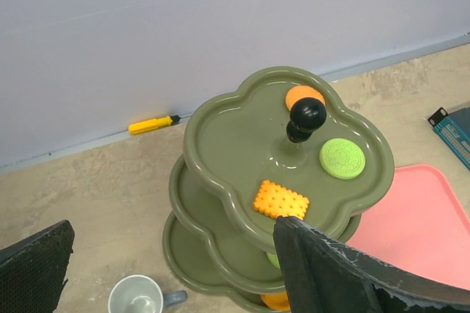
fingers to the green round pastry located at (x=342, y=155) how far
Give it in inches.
9.5 in

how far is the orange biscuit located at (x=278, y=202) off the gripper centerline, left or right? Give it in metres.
0.082 m right

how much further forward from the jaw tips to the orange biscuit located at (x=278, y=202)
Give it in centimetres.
10.1 cm

